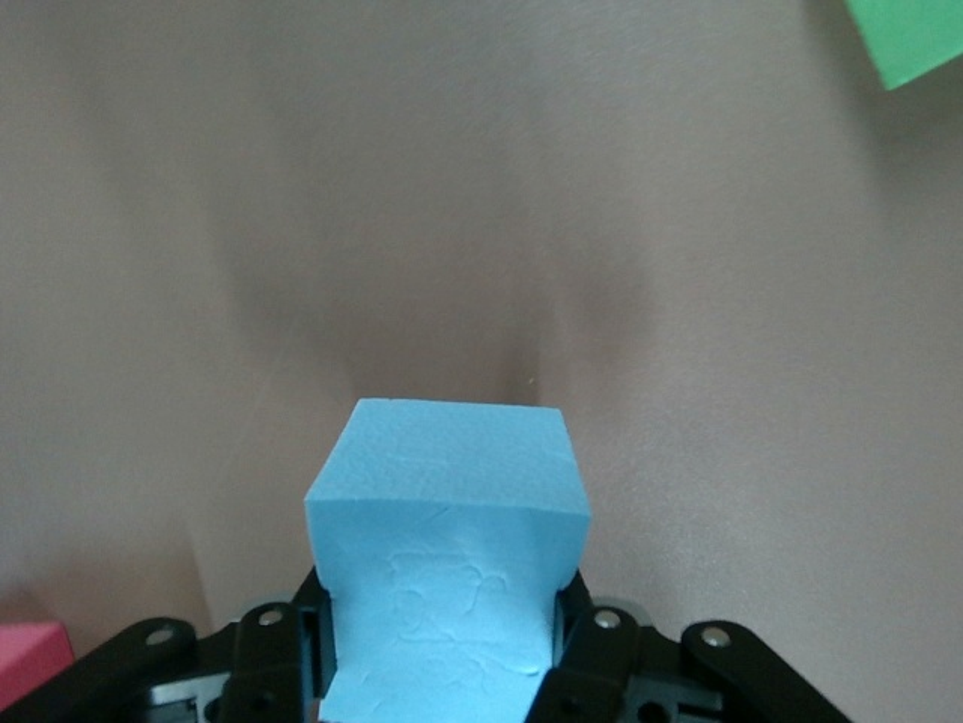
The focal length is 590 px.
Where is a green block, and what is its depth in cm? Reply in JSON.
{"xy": [911, 36], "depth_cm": 14.8}
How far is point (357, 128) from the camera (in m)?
0.194
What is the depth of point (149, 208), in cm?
21.1
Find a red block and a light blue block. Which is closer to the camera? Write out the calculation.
Red block: pixel (35, 648), depth ≈ 24.4 cm
Light blue block: pixel (446, 508), depth ≈ 11.9 cm
Comparison: 11.9 < 24.4
Closer: light blue block
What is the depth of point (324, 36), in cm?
19.0
